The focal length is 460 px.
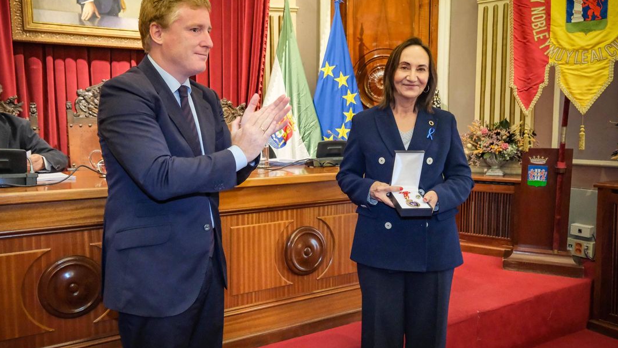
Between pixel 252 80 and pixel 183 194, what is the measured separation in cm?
329

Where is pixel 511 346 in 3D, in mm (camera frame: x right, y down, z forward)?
(1122, 953, 2552)

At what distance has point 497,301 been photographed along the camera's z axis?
258cm

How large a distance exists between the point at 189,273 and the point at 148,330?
0.18 meters

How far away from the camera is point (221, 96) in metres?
4.19

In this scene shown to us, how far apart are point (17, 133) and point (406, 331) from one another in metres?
2.51

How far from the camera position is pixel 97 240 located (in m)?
1.71

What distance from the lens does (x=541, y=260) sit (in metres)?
3.22

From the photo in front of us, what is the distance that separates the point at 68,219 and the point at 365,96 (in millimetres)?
3578

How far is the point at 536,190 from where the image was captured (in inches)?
132

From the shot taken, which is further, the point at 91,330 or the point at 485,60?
the point at 485,60

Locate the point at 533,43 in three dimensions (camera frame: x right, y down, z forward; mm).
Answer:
(1595, -923, 3300)

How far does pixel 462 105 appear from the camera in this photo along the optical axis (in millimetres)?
4528

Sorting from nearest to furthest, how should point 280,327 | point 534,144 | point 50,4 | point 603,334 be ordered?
point 280,327, point 603,334, point 50,4, point 534,144

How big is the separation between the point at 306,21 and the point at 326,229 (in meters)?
2.91

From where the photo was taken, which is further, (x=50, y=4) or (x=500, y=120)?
(x=500, y=120)

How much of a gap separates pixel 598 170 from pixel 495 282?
5.14 ft

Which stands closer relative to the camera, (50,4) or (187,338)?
(187,338)

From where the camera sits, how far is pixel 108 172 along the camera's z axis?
1192mm

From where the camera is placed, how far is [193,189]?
1.10 m

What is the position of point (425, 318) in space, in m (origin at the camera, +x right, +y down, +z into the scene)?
(0.41, 0.50, 1.61)

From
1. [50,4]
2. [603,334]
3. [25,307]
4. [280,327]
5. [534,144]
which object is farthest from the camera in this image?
[534,144]

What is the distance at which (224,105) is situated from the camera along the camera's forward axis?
326cm
